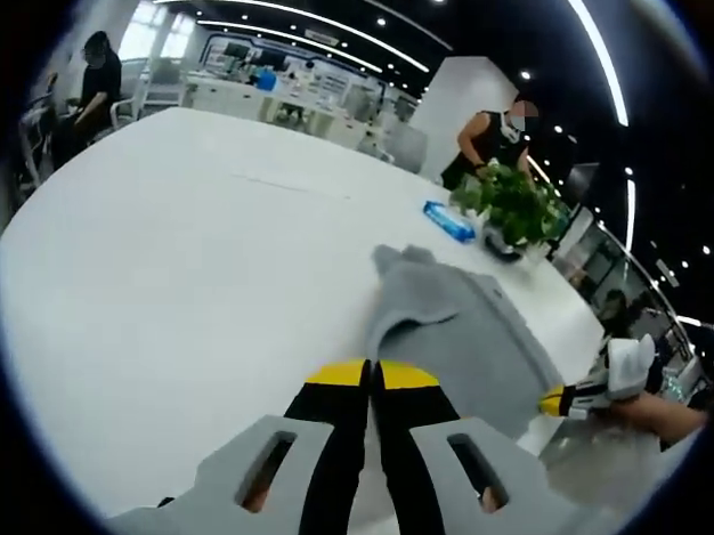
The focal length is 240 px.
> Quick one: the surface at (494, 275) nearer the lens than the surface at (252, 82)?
yes
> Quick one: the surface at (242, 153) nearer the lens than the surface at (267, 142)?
yes
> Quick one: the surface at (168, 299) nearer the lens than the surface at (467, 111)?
yes
